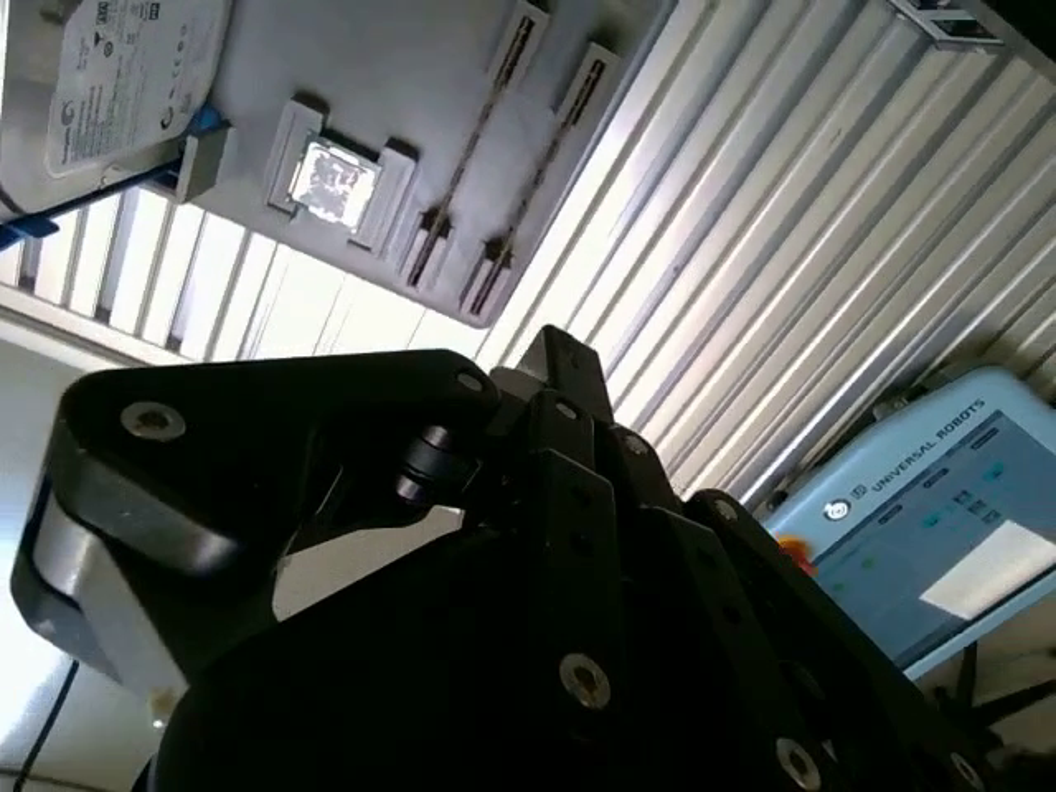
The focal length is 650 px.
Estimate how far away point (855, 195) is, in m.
0.347
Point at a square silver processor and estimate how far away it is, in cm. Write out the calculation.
Position in the image: (335, 180)
Edge pixels: (298, 167), (368, 200)
Span in the image = √((368 - 298)² + (200 - 167)²) = 77 px
Actual span ≈ 3.6 cm
Distance from the camera = focal length · actual span / span in the image = 650 · 3.6 / 77 = 30.4 cm
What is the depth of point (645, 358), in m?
0.396
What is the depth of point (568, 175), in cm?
33.2
